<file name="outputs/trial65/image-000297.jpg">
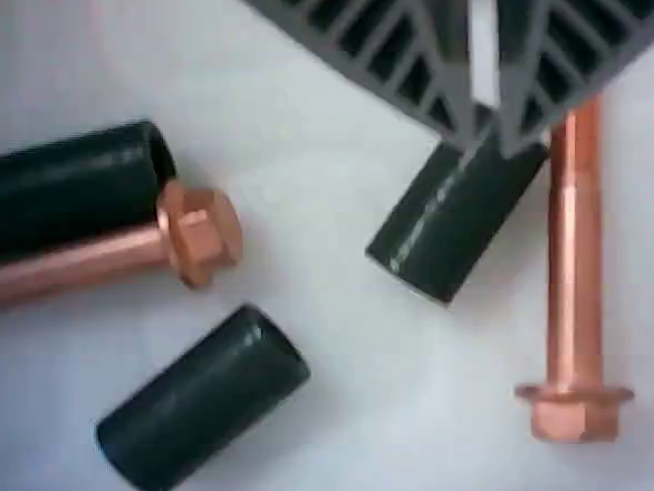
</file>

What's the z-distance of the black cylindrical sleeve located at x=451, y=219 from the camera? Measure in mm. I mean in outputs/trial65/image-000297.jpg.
190 millimeters
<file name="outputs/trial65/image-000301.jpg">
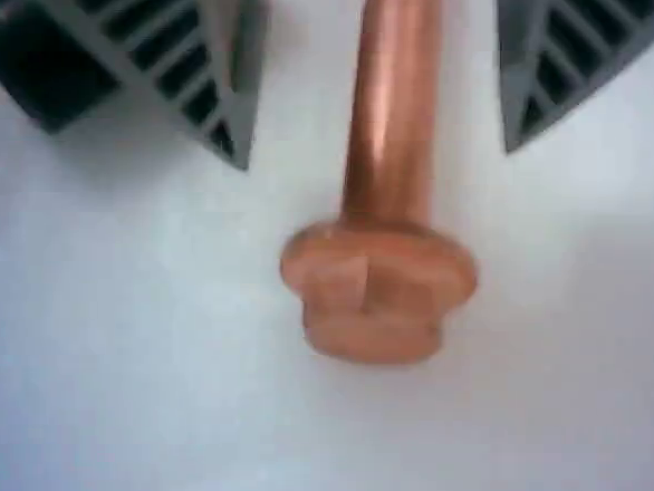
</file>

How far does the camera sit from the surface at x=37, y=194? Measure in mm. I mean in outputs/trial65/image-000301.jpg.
144 millimeters
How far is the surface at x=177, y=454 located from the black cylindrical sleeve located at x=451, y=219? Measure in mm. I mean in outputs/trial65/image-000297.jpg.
136 millimeters
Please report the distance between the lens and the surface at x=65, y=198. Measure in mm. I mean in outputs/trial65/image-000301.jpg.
145 millimeters
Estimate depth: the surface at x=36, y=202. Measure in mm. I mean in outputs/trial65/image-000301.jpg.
145 millimeters
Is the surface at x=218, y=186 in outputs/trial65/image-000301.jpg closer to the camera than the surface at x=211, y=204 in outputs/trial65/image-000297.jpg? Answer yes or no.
Yes
